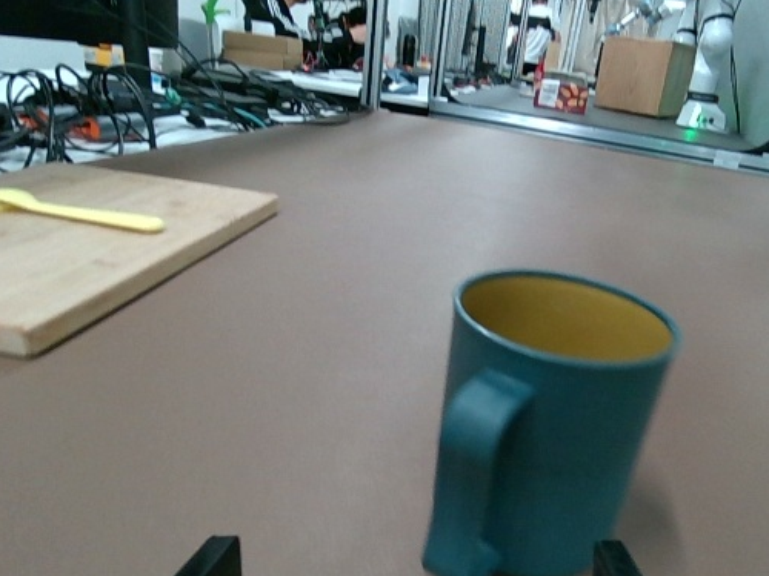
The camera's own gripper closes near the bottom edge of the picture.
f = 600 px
Depth-wise, along the approach, the cup at column 560, row 455 lies in front of the fingers by 1 inch.
Measured against the claw, the cup at column 560, row 455 lies right.
